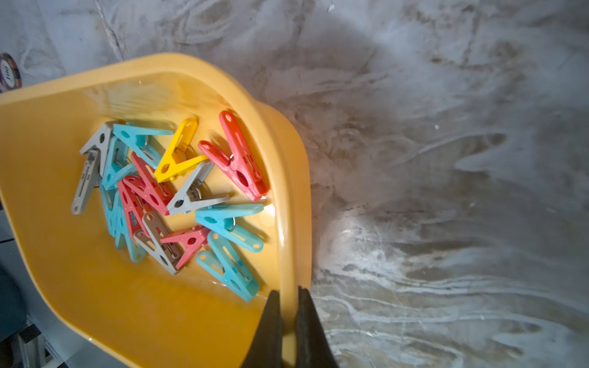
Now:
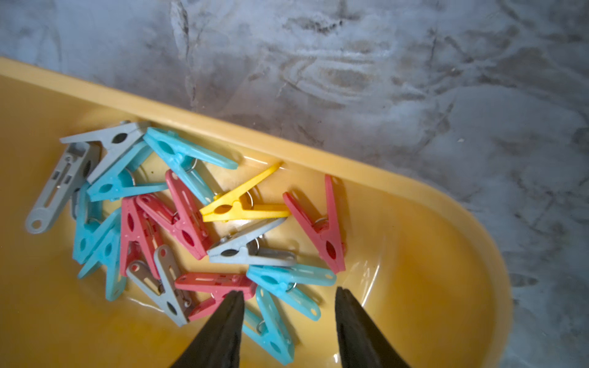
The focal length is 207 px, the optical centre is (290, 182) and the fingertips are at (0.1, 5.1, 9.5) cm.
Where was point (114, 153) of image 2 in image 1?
[104, 150]
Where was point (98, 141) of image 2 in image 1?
[95, 145]
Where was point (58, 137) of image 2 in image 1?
[78, 150]
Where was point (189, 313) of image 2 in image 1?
[176, 263]
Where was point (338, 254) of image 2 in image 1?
[248, 180]
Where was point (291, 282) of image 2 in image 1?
[227, 219]
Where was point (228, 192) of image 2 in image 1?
[164, 153]
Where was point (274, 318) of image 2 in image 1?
[231, 259]
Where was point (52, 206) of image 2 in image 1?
[82, 195]
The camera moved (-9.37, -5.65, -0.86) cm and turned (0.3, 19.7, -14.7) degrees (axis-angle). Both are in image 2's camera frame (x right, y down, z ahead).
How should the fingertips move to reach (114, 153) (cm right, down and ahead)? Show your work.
Match in image 1: (104, 150)
Lens distortion: small
Without the rotation = (104, 150) rotated by (-0.3, -19.7, 14.7) degrees = (-64, 51)
Shift in x = -64 − 114 = -178 px
Pixels from centre = -64 − 290 = -354 px
Depth = (focal length × move right − pixels from centre × move ahead) / shift = (207 × (-9.37) − (-354) × (-0.86)) / (-178) = (-1939.59 − 304.44) / (-178) = -2244.03 / (-178) = 12.6 cm
Right of the camera = (x − centre x) × depth / focal length = (114 − 290) × 12.6 / 207 = -10.7 cm
Down from the camera = (y − centre y) × depth / focal length = (153 − 182) × 12.6 / 207 = -1.8 cm
From the fingertips = (right, down, depth) − fingertips = (-10.7, -1.8, 12.6) − (0.1, 5.1, 9.5) = (-10.8, -6.9, 3.1) cm
Between the fingers? no
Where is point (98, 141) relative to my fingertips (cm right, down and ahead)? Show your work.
Match in image 1: (95, 145)
Lens distortion: small
Without the rotation = (95, 145) rotated by (-0.3, -19.7, 14.7) degrees = (-83, 37)
Shift in x = -83 − 98 = -181 px
Pixels from centre = -83 − 290 = -373 px
Depth = (focal length × move right − pixels from centre × move ahead) / shift = (207 × (-9.37) − (-373) × (-0.86)) / (-181) = (-1939.59 − 320.78) / (-181) = -2260.37 / (-181) = 12.5 cm
Right of the camera ≈ -11.6 cm
Down from the camera ≈ -2.3 cm
From the fingertips = (right, down, depth) − fingertips = (-11.6, -2.3, 12.5) − (0.1, 5.1, 9.5) = (-11.7, -7.4, 3.0) cm
Between the fingers? no
